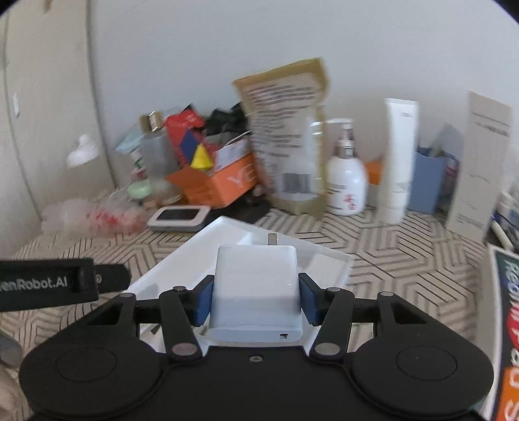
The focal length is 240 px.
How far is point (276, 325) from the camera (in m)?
0.113
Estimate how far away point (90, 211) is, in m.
0.369
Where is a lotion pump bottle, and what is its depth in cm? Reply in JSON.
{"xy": [345, 181], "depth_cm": 32.3}
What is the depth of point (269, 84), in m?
0.307
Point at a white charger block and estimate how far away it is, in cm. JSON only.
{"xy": [256, 288], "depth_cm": 12.5}
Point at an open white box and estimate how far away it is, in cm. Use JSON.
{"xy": [324, 263], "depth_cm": 22.7}
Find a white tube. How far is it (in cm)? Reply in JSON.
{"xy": [397, 162], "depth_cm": 27.2}
